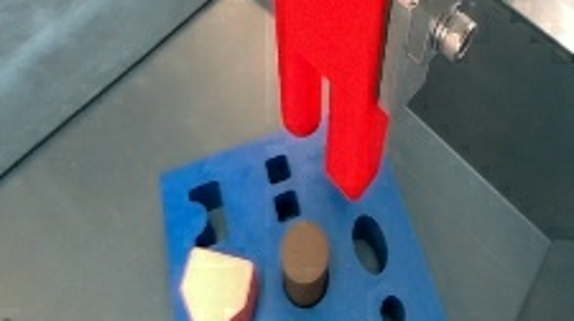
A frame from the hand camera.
how wide would u say the brown cylinder is
In cm, please. Digits only. -> 3.7
what depth is the red block located at [327, 24] at
In cm, please. Digits only. -> 13.1
